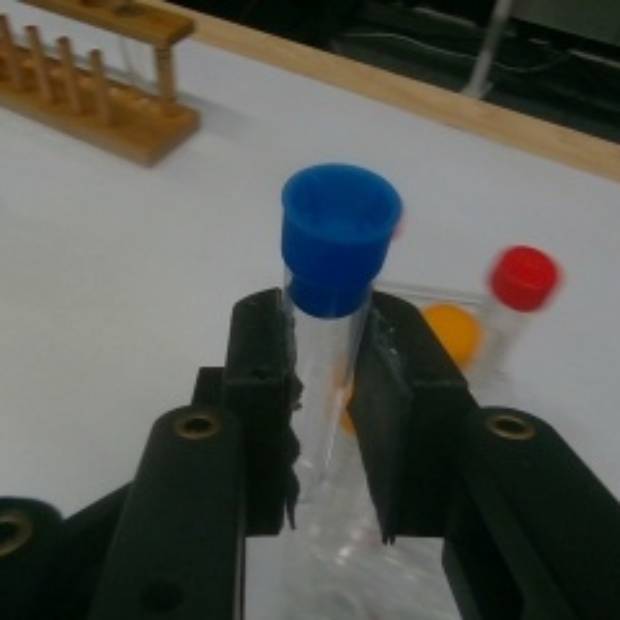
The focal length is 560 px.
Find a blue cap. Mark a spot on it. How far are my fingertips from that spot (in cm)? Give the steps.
Where the fingertips would meet: pixel (309, 342), depth ≈ 11.2 cm
Blue cap: pixel (344, 205), depth ≈ 6.4 cm
Ahead = object depth - fingertip depth = 6.4 - 11.2 = -4.8 cm
Right of the fingertips ≈ 0.0 cm
Down from the fingertips ≈ -1.8 cm
Distance = √(ahead² + right² + down²) = √((-4.8)² + 0.0² + (-1.8)²) = 5.1 cm
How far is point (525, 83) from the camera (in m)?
1.80
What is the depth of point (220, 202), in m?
0.39
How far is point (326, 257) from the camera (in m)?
0.06
